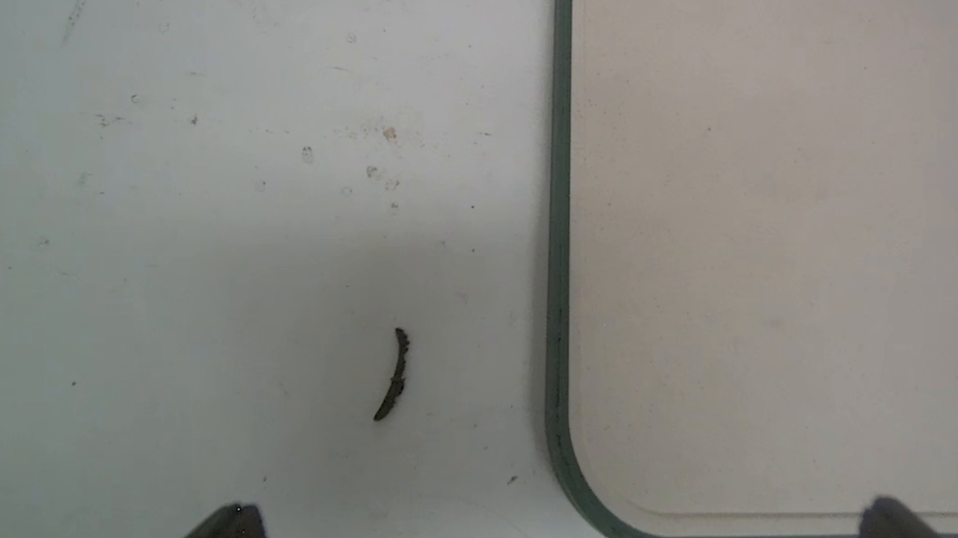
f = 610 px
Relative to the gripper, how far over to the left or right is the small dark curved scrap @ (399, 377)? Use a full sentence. The side offset from the fingertips to the small dark curved scrap @ (399, 377) works out to 2.0 inches to the left.
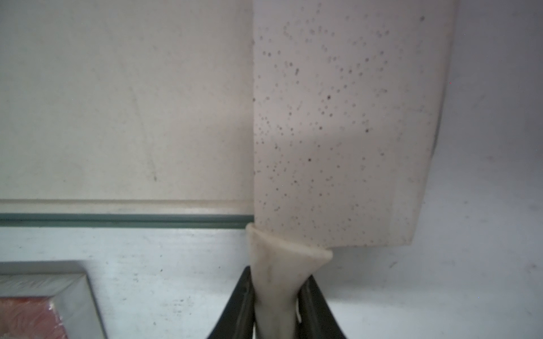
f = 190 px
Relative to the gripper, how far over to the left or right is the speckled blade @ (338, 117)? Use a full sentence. The side offset from the fingertips to the speckled blade @ (338, 117) works out to 1.0 inches to the right.
